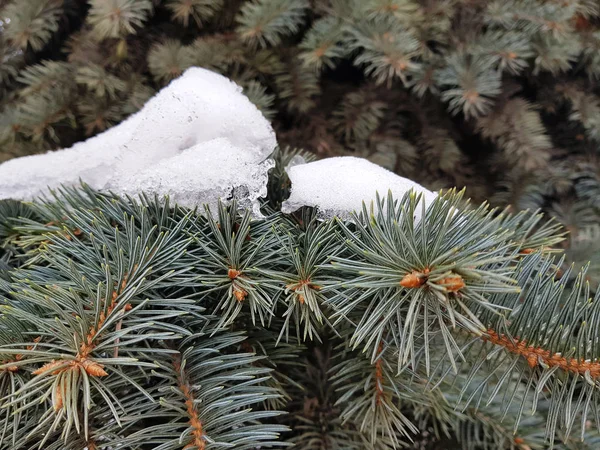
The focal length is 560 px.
Operator: Not the pixel distance, the real one: how far is pixel column 427, row 249 from the white snow clump at column 345, row 186? Roughly is fine.
Robot: 0.05 m
Operator: which one closer to camera, pixel column 427, row 249 or pixel column 166, row 148?
Robot: pixel column 427, row 249
Operator: Tell me how far into the scene the white snow clump at column 345, row 186 sits, measured from the camera. Roughly is fine.
Robot: 0.22 m
Operator: Is it pixel column 165, row 192 or pixel column 329, row 347 that's closer to the camera?
Robot: pixel column 165, row 192
